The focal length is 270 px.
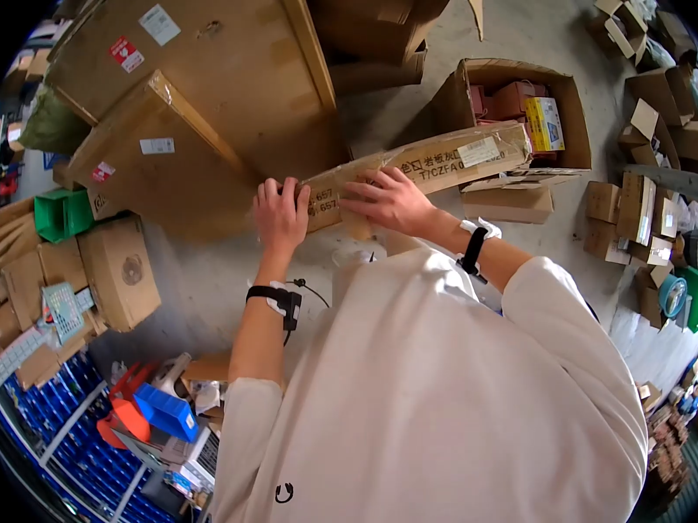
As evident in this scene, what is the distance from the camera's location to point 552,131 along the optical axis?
678 mm

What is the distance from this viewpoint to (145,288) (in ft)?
4.449

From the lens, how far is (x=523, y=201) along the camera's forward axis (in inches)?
38.38

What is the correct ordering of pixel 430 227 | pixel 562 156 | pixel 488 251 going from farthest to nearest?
pixel 562 156, pixel 430 227, pixel 488 251

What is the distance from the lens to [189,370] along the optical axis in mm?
1362

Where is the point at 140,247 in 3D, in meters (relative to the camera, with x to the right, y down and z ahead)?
(-1.346, -0.103, 1.344)

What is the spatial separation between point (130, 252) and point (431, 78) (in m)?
1.949

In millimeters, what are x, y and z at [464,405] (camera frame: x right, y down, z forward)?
(98, 125, 191)

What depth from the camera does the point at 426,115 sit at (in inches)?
44.96

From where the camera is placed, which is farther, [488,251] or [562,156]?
[562,156]

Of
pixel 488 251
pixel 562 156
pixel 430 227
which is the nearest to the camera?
pixel 488 251

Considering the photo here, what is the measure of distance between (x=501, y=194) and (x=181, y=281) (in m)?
1.819

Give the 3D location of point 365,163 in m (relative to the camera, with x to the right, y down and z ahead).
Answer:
(0.027, -0.173, 0.448)

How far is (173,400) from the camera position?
122.9cm

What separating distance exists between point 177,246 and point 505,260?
1656 mm

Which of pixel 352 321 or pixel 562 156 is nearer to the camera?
pixel 352 321

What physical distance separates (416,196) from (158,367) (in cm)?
213.2

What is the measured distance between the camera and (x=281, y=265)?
44.8cm

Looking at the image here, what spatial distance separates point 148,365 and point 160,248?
98.8 centimetres

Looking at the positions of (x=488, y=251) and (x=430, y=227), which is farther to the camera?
(x=430, y=227)

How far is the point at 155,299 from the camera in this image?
57.05 inches

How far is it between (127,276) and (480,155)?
6.001 ft

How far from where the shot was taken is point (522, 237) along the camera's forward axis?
1258mm
